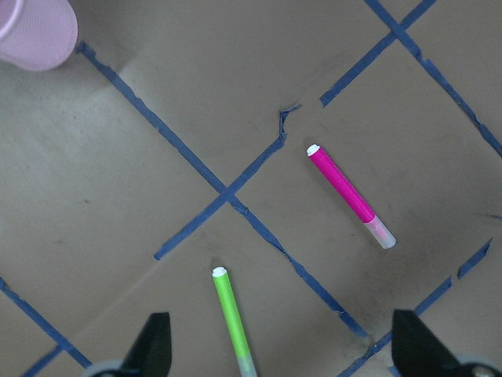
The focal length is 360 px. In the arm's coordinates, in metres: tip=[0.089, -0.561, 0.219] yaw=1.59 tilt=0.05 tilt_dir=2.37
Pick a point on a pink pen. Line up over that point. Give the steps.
Pink pen: at (319, 157)
Where the gripper would land: (258, 231)
Gap right in the image ≈ 0.063 m
Gap up in the image ≈ 0.076 m
Image right, in the arm's axes = (cos(yaw), sin(yaw)) = (cos(1.59), sin(1.59)) = (-0.019, 1.000)
Image up, in the arm's axes = (-sin(yaw), cos(yaw)) = (-1.000, -0.019)
Move = gap right * image right + gap up * image up = 0.063 * (-0.019, 1.000) + 0.076 * (-1.000, -0.019) = (-0.077, 0.062) m
Target = tip + move = (0.089, -0.561) + (-0.077, 0.062) = (0.012, -0.499) m
Length of the move = sqrt((-0.077)^2 + 0.062^2) = 0.099 m
Lined up already (within 0.02 m)? 0.099 >= 0.02, so no
